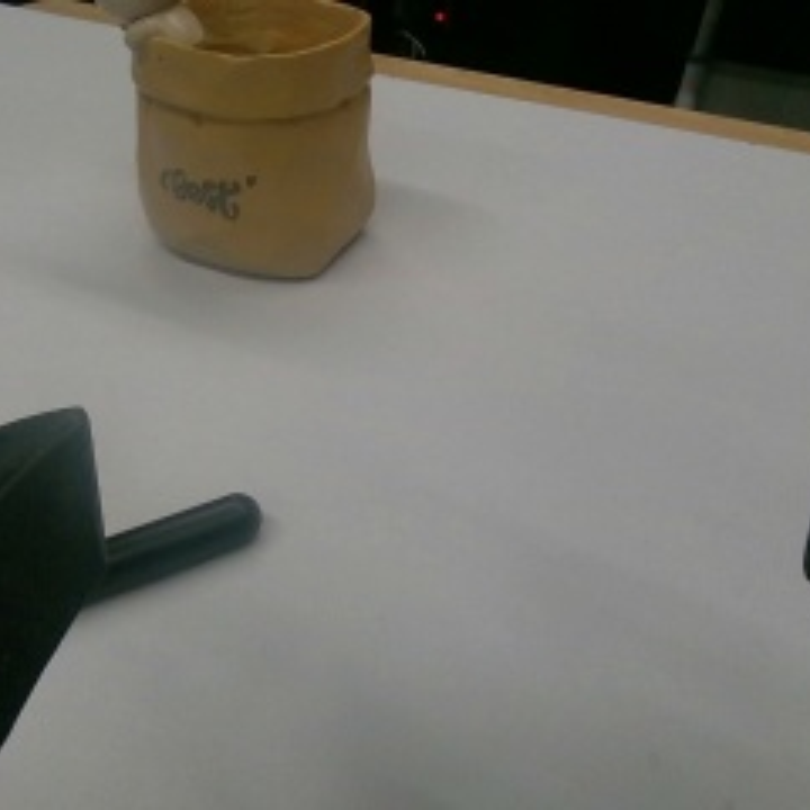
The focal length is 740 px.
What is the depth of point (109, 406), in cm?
21.0
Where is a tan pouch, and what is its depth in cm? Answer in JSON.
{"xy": [254, 170], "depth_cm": 22.9}
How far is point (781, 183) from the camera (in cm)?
32.5
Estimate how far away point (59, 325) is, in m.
0.240
